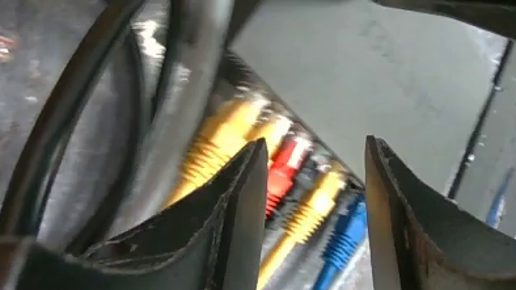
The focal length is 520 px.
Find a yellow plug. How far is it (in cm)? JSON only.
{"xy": [221, 137], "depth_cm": 17.6}
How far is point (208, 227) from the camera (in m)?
0.08
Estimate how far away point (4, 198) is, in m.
0.14
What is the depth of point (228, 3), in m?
0.17
